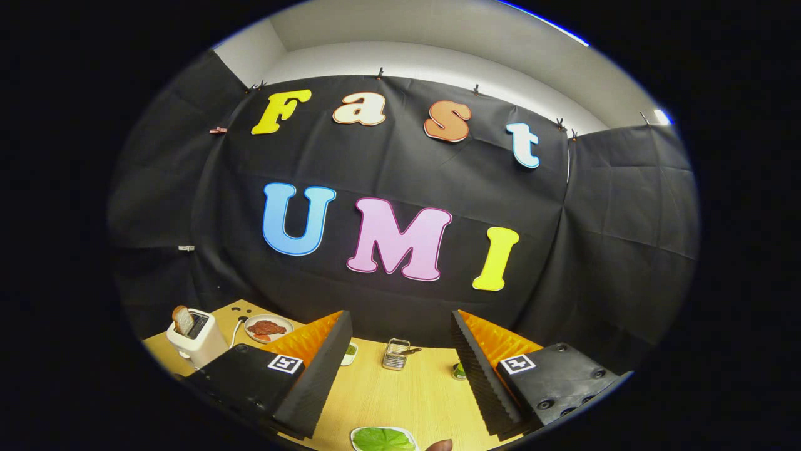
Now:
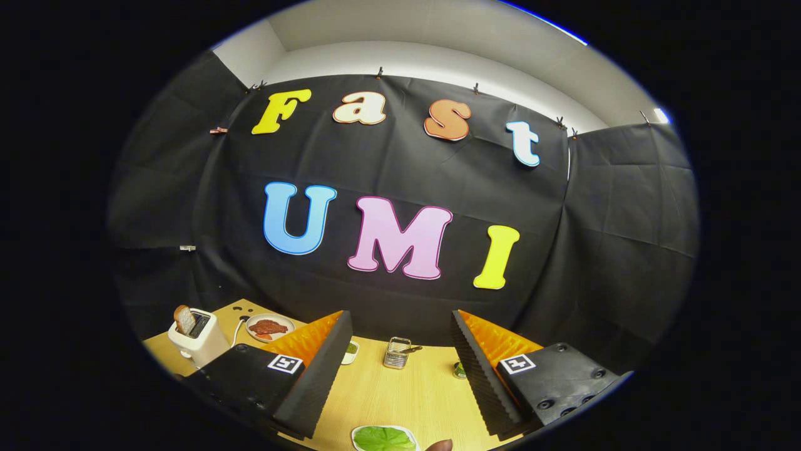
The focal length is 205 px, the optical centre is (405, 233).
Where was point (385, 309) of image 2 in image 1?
[384, 310]
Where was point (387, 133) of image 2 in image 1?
[387, 134]
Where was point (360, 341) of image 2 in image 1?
[359, 342]
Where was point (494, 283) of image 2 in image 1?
[493, 284]
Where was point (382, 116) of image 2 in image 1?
[382, 117]
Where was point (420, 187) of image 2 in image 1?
[420, 188]
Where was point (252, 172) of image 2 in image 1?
[251, 172]
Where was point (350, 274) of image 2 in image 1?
[349, 275]
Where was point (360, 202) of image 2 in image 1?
[360, 203]
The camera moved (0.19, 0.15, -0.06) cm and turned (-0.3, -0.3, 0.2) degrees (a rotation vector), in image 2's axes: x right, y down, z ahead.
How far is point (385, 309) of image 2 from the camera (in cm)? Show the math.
In image 1: (384, 310)
Lens distortion: too large to triangulate
Estimated depth ≈ 73.6 cm
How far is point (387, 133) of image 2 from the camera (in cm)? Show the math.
In image 1: (387, 134)
Lens distortion: too large to triangulate
Estimated depth ≈ 73.0 cm
